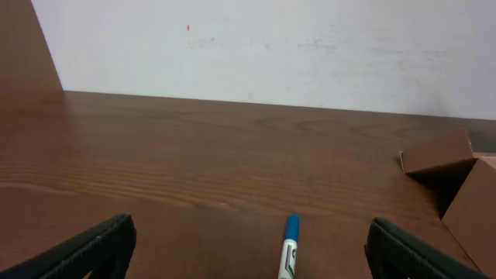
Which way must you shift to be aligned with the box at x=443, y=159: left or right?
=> right
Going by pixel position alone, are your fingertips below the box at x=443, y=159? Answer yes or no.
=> Yes.
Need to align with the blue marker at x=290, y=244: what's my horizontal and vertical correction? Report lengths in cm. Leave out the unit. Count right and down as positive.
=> +4.4, +14.6
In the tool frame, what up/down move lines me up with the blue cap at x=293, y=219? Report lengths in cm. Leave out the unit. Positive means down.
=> +15.0
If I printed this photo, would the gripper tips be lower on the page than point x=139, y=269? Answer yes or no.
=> No.
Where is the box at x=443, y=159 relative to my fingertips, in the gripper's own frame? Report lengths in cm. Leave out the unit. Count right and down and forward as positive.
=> +24.8, +9.0, +20.6
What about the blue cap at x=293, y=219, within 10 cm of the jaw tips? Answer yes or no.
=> No.
